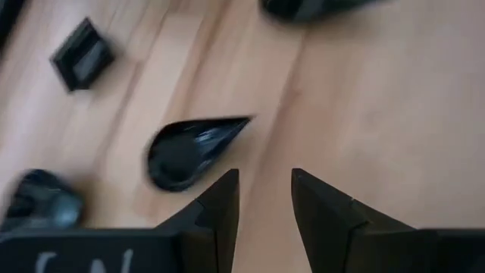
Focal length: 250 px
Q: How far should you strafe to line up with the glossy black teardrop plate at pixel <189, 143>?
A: left: 5.0 cm
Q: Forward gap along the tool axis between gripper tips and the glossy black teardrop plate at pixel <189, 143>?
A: 7.2 cm
